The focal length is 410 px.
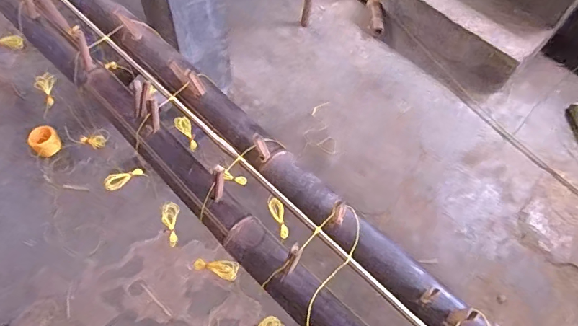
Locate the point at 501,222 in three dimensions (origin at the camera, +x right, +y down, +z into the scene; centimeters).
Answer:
(79.9, 22.4, 153.9)

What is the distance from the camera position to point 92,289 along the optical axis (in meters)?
1.387

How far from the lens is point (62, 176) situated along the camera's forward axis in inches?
61.72

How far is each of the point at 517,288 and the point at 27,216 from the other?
1.782 m

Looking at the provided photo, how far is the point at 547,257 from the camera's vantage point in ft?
4.945

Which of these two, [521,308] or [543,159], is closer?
[521,308]

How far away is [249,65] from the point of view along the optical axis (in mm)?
1826

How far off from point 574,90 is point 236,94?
1.520 m

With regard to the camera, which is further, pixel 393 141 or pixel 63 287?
pixel 393 141

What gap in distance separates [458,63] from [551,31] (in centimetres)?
42.1

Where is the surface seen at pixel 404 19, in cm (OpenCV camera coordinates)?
(56.1, -69.7, 198.3)

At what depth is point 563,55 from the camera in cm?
192.4

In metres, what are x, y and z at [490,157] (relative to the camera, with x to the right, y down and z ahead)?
(0.813, -0.022, 1.650)

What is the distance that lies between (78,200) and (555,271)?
1.786 m

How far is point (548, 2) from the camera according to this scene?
1.749 metres

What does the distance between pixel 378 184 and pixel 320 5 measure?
3.421ft

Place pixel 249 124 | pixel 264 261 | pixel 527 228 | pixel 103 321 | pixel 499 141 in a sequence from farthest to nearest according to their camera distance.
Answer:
pixel 499 141 → pixel 527 228 → pixel 103 321 → pixel 249 124 → pixel 264 261

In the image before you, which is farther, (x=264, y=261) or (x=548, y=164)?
(x=548, y=164)

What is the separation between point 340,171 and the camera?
1.630m

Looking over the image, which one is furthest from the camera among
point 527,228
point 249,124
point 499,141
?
point 499,141

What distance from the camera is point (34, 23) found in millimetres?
735

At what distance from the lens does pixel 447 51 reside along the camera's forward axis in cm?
189.8

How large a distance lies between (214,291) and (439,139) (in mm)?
1087
